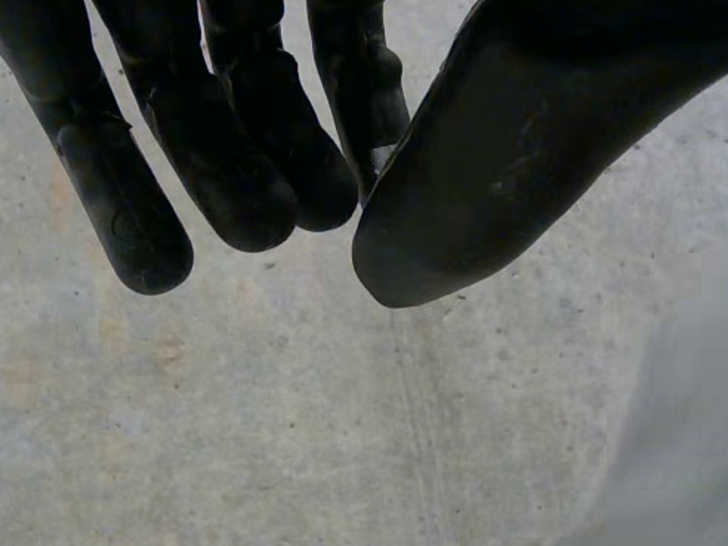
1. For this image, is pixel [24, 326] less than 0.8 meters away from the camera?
Yes
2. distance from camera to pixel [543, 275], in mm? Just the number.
696
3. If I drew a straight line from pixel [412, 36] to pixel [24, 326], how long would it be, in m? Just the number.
0.568
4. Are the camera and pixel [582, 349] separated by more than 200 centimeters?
No
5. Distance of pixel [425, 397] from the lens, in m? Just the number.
0.622
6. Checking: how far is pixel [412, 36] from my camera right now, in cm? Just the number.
74.9
